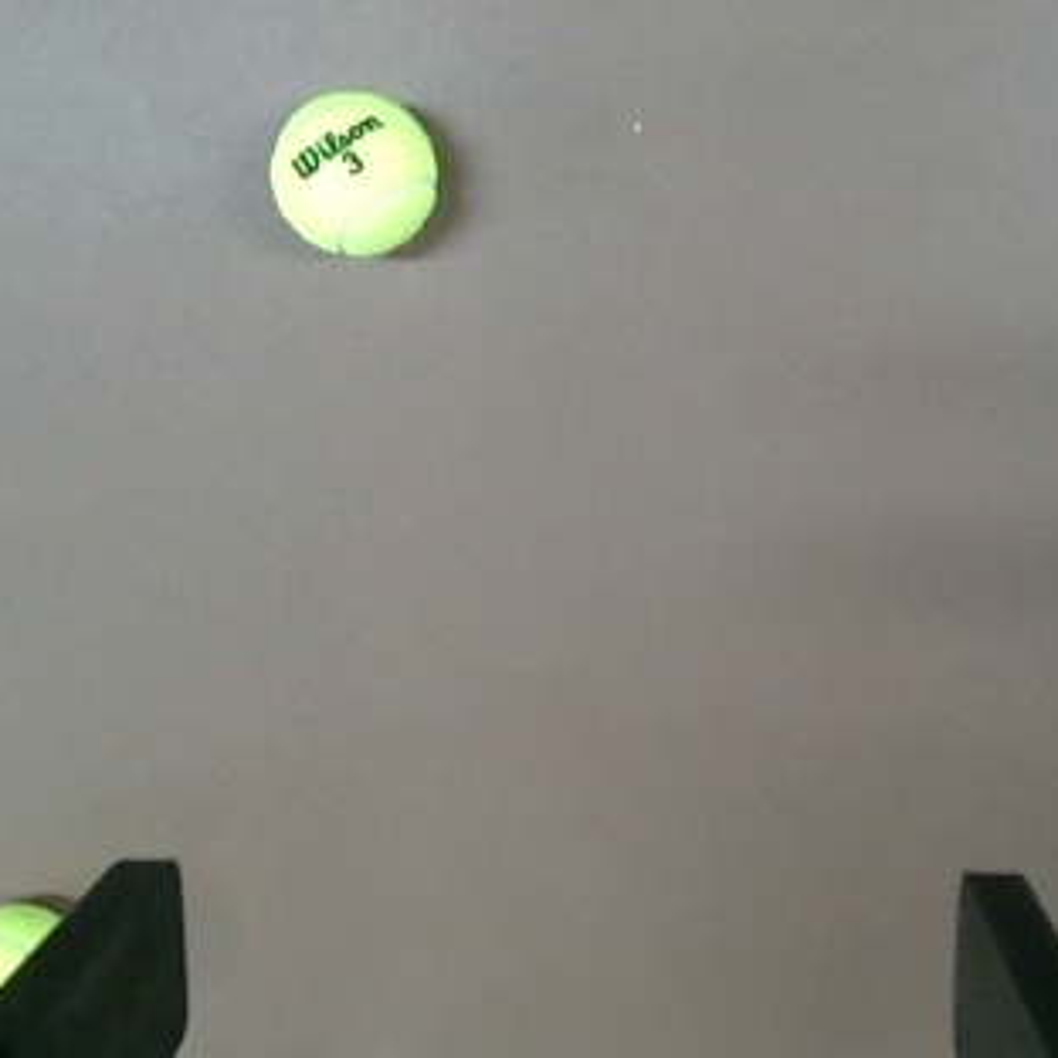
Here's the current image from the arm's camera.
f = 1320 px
**Question:** Let's figure out how wide the yellow-green ball at 354,171 is. In centimetres, please.
**Answer:** 6.6cm

**Question:** Depth reading at the yellow-green ball at 354,171? In centimetres, please.
**Answer:** 53.7cm

